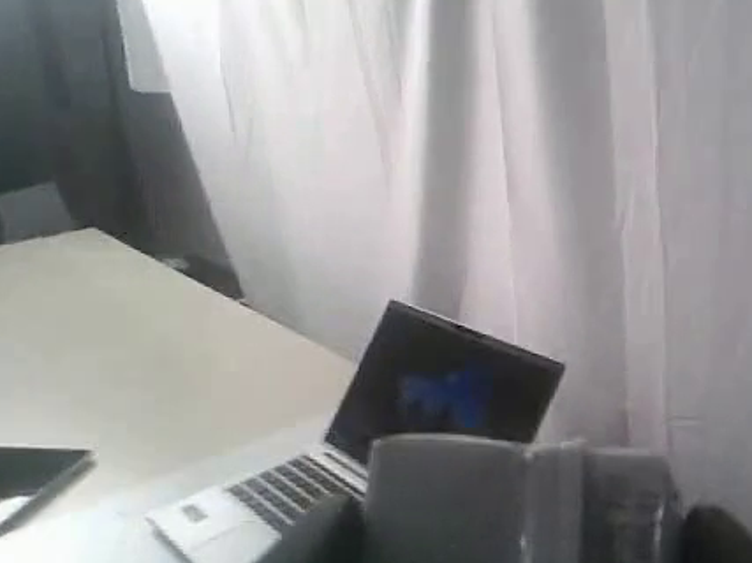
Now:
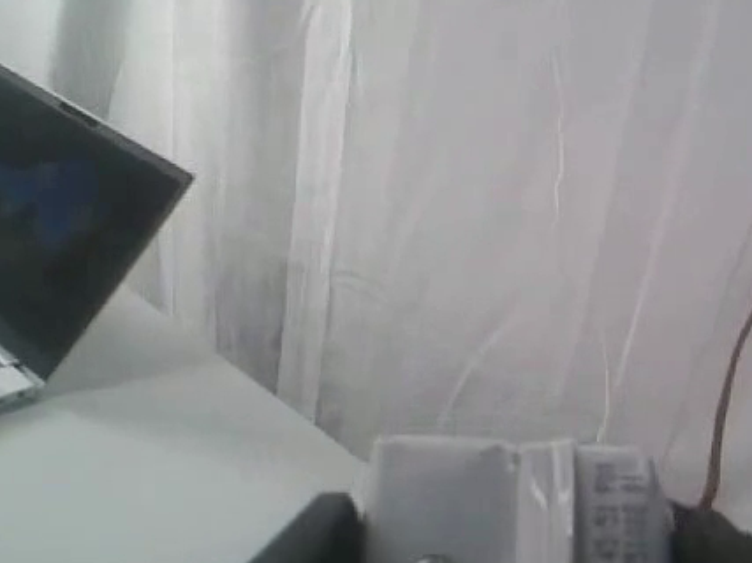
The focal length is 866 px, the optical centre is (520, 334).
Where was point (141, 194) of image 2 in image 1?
[526, 385]
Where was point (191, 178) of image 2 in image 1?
[563, 367]
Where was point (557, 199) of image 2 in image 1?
out of view
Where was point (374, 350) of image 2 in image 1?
[714, 478]
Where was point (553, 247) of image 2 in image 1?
out of view
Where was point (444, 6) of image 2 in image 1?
[742, 200]
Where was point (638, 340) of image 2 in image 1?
out of view
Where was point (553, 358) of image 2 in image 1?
out of view
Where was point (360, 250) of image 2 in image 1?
[690, 396]
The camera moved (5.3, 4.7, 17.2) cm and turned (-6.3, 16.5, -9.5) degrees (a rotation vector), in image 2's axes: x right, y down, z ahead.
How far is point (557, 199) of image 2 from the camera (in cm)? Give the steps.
In image 1: out of view, so can't triangulate
Depth by eye ≈ 64.9 cm
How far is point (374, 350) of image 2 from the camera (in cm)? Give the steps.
In image 1: (714, 478)
Lens distortion: small
Without the rotation = (714, 478) rotated by (6.3, -16.5, 9.5) degrees = (444, 388)
Disparity in x = 444 − 374 = 70 px
Pixels from centre = 444 − 520 = -76 px
Depth = (focal length × move right − pixels from centre × move ahead) / disparity = (866 × 5.3 − (-76) × 17.2) / 70 = (4589.8 − (-1307.2)) / 70 = 5897 / 70 = 84.2 cm
